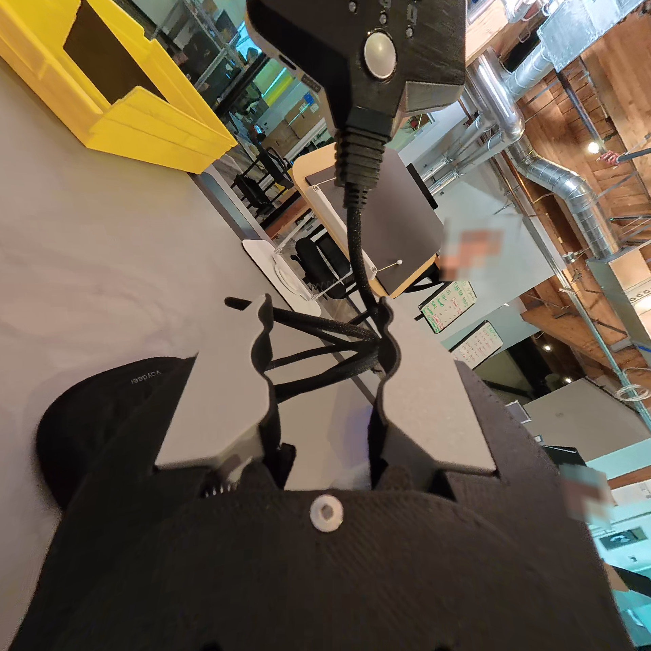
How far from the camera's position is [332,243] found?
2275 mm

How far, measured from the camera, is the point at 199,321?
31.5 cm

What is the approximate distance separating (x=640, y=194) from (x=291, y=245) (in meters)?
4.028

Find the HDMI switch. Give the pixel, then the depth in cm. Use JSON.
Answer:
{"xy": [362, 53], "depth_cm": 10.7}

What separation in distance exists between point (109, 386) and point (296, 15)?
0.713 ft

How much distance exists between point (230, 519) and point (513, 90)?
11.834 ft

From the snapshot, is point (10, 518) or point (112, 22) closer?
point (10, 518)

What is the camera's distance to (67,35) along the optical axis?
390mm

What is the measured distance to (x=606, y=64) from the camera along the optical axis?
2119 millimetres

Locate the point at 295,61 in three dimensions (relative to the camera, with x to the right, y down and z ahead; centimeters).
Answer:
(-1.2, -10.3, 10.6)

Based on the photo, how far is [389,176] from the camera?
67.8cm

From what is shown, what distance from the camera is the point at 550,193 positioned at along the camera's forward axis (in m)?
3.308

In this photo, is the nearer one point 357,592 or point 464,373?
point 357,592

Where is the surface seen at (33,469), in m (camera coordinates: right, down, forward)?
(-0.154, 0.076, 0.144)

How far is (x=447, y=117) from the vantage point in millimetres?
3414

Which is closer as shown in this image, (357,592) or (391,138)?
(357,592)

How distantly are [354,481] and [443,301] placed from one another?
4.702 feet

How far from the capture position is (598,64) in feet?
7.035
